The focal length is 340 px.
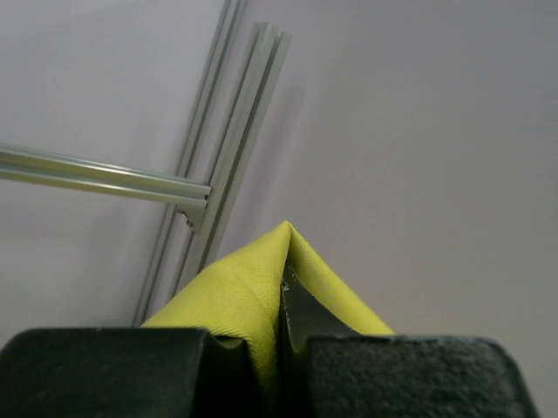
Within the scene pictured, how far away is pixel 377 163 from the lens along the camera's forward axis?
14.35 inches

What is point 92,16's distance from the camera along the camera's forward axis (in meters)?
0.596

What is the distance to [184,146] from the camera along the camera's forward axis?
0.778 meters

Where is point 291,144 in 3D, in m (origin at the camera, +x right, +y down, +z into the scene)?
(0.018, -0.097, 0.487)

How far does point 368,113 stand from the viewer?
38.2cm

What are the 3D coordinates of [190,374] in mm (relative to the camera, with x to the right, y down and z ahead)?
(-8, 15, 32)

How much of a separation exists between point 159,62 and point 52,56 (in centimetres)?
18.2

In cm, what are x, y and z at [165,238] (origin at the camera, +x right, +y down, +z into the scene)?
(-27.2, 6.3, 81.6)

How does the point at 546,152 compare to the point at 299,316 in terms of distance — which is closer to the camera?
the point at 299,316

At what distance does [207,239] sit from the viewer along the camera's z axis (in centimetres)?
49.1

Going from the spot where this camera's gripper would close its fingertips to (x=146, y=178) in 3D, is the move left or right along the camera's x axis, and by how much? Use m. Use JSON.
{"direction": "left", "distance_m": 0.160}

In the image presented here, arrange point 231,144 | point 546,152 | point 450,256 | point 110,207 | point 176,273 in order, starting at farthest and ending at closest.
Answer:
point 110,207 > point 176,273 > point 231,144 > point 450,256 > point 546,152

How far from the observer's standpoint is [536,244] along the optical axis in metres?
0.250

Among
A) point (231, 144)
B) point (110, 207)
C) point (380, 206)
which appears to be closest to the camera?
point (380, 206)

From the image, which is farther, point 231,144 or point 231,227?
point 231,227

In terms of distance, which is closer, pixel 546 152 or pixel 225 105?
pixel 546 152

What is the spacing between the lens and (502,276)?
264 mm

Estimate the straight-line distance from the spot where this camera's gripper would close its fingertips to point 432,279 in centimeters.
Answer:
21.3

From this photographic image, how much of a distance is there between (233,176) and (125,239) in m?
0.438

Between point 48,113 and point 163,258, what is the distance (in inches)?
15.18

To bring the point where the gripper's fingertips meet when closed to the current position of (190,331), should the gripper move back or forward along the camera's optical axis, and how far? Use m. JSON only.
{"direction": "back", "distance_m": 0.114}

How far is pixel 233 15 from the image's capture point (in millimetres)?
709

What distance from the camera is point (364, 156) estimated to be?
37.8 centimetres

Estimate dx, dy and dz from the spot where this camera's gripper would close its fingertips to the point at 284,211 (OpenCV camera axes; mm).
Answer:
(12, -21, 324)

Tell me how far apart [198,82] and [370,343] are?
79.0cm

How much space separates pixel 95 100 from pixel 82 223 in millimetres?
255

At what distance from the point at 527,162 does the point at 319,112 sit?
0.252m
